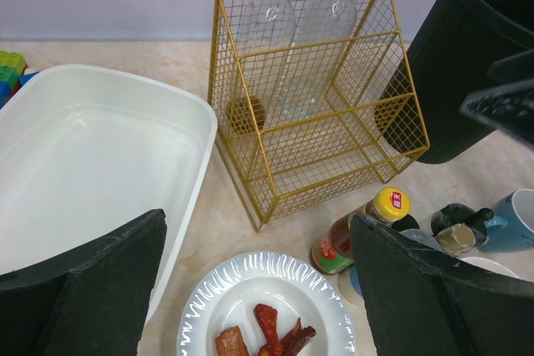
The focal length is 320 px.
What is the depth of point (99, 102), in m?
0.52
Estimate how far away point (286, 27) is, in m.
0.37
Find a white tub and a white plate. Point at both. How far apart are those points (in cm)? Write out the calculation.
White tub: pixel (88, 155), depth ~ 48.6 cm
White plate: pixel (265, 277), depth ~ 41.2 cm
Offset in the image plane ~ 31.3 cm
Depth offset = 48.6 - 41.2 = 7.4 cm
Straight-line distance = sqrt(offset in the image plane**2 + depth offset**2) = sqrt(31.3**2 + 7.4**2) = 32.2 cm
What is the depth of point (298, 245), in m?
0.47
